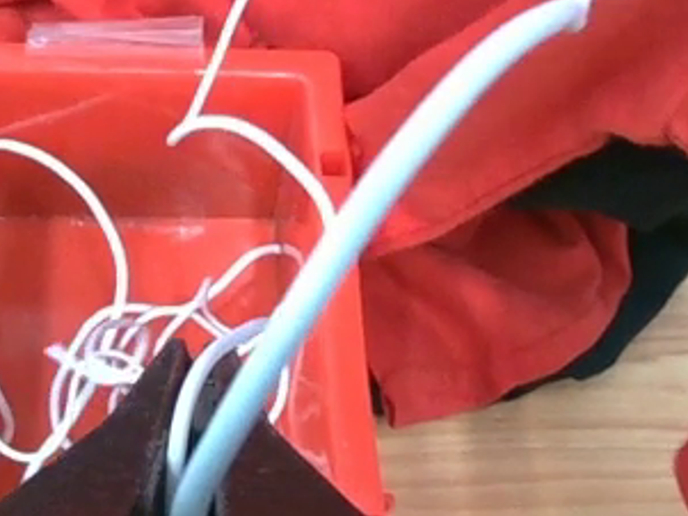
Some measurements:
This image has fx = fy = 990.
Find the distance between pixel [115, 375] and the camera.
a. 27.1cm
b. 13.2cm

a

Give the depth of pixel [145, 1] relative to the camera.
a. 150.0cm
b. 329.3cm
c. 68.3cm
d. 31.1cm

d

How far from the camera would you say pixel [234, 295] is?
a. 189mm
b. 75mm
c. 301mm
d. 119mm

c

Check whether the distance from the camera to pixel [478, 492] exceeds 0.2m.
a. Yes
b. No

a

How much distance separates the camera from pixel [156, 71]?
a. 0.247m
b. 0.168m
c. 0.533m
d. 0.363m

a

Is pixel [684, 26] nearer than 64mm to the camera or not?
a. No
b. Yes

a

